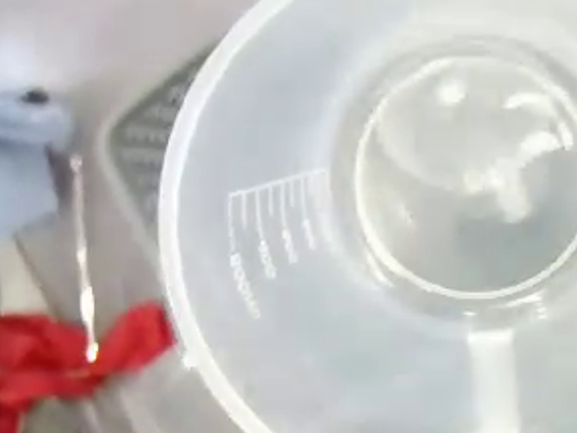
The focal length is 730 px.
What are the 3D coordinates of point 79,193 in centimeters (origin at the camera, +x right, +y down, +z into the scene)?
(-49.6, -6.1, 167.9)

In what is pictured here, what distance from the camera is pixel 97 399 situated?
1.613 meters

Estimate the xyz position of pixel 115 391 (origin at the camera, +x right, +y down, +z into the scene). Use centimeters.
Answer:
(-41.2, 39.4, 163.7)

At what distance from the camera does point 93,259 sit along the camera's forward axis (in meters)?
1.670

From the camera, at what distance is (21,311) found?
1.757 meters

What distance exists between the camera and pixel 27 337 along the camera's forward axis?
61.34 inches

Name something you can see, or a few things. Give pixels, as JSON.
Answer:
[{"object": "clear measuring beaker", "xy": [451, 207]}]

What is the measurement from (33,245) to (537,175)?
170.9 centimetres

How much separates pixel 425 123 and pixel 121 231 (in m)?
1.514

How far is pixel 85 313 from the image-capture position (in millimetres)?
1673

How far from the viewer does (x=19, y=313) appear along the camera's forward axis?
175.8cm

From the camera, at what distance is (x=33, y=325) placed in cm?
159.8

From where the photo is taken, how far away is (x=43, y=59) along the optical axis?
171.3 cm

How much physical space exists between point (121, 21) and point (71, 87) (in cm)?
19.6

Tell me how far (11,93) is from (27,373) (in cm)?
59.1
